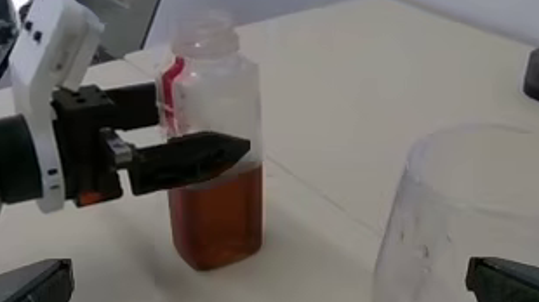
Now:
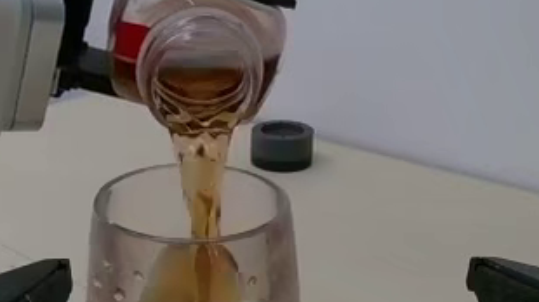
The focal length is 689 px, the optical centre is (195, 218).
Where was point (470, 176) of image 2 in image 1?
out of view
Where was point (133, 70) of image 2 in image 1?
moved
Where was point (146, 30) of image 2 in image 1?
moved
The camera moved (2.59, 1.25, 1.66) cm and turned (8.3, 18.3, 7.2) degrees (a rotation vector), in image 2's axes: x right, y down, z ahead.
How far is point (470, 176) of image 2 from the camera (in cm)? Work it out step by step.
Same point in image 1: out of view, so can't triangulate
Depth by eye ≈ 66.2 cm
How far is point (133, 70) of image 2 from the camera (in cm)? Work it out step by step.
Same point in image 1: it moved, so can't triangulate
Depth by eye ≈ 21.8 cm
